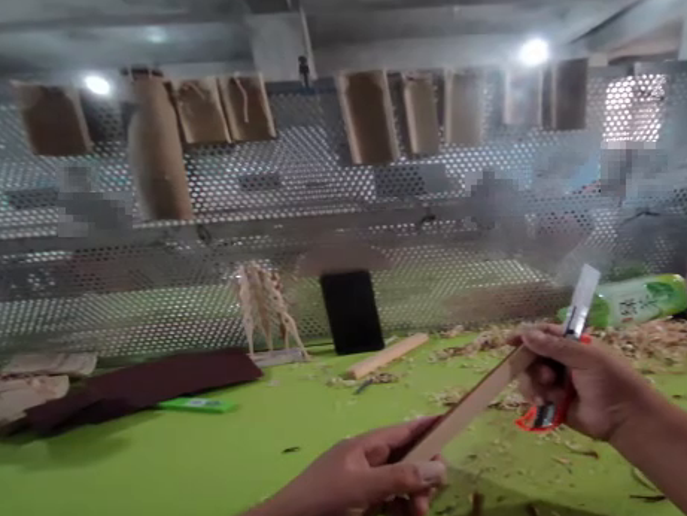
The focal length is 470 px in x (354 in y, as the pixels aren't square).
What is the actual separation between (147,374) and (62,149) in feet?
1.344

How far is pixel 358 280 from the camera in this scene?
0.761 metres

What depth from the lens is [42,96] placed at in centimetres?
65.0

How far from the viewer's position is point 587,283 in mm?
347

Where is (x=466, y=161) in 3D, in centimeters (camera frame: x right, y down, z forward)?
(191.0, -186.6, 747.7)

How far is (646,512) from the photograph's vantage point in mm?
297

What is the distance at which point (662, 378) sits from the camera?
0.523 meters

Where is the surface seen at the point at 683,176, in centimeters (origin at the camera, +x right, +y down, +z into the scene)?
(53.5, -16.6, 73.2)

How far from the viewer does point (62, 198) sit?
28.301 feet

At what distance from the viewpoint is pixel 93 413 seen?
0.605 meters

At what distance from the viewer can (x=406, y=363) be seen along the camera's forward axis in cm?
67.1

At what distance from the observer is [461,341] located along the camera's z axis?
733mm

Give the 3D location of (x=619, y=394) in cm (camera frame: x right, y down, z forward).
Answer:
(19.8, 12.7, 30.1)

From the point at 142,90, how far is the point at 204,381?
0.491 metres
